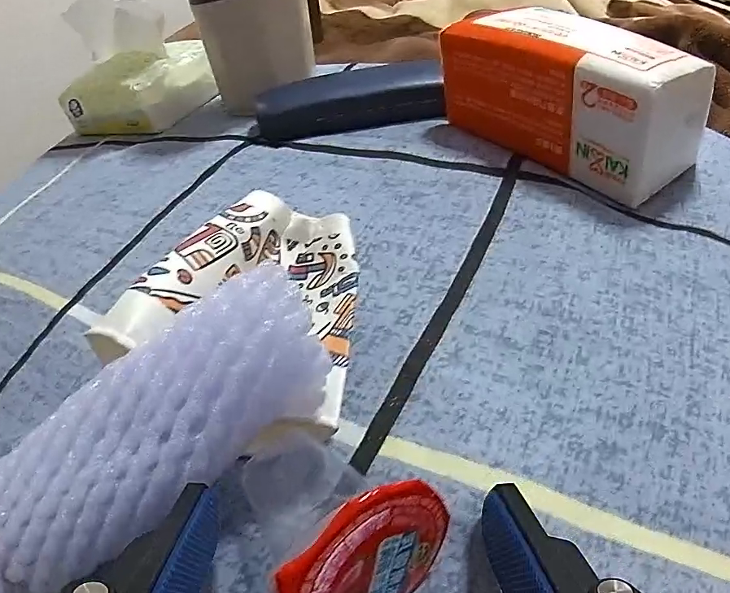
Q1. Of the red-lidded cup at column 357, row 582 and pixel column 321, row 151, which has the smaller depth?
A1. the red-lidded cup at column 357, row 582

